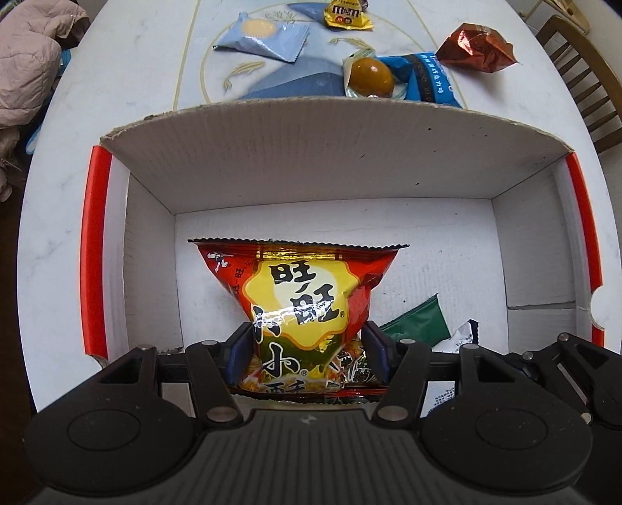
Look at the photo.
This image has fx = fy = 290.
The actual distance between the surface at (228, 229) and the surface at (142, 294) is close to 85 mm.
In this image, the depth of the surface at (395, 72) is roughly 214 mm.
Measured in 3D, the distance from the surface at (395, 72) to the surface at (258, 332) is 241 mm.
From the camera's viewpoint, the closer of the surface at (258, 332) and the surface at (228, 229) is the surface at (258, 332).
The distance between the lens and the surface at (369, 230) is 212 mm.
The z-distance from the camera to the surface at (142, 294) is 136 mm.
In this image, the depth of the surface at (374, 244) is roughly 211 mm.
